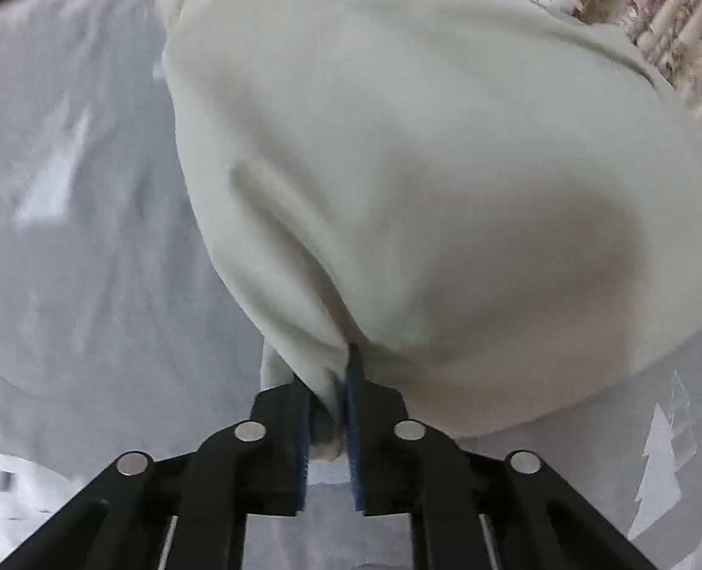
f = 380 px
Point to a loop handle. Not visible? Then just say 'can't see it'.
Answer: can't see it
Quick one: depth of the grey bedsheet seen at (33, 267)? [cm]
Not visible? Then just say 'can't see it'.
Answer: 13.0 centimetres
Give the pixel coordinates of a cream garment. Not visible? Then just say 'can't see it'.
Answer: (443, 193)
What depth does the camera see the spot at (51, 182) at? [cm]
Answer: 14.7 centimetres
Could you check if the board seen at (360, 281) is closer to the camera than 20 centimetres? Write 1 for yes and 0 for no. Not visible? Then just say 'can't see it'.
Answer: can't see it
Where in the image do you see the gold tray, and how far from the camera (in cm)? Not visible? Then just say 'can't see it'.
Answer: can't see it
